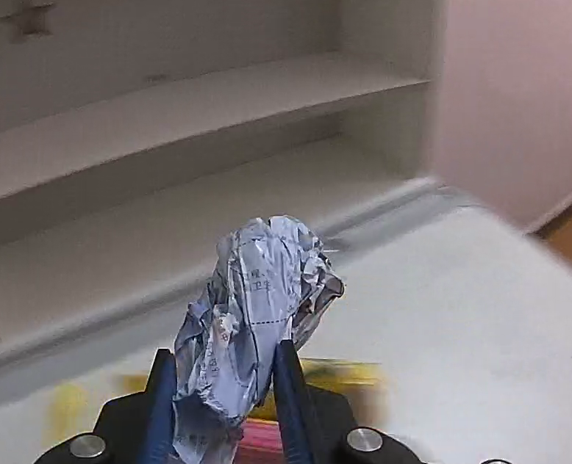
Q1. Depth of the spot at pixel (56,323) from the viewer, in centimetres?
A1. about 33.7 centimetres

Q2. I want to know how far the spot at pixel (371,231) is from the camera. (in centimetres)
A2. about 44.7 centimetres

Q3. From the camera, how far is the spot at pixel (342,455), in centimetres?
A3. about 7.6 centimetres

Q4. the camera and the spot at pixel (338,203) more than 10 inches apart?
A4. yes

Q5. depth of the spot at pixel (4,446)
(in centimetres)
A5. about 24.4 centimetres

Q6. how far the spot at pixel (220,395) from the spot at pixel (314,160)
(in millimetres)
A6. about 465 millimetres

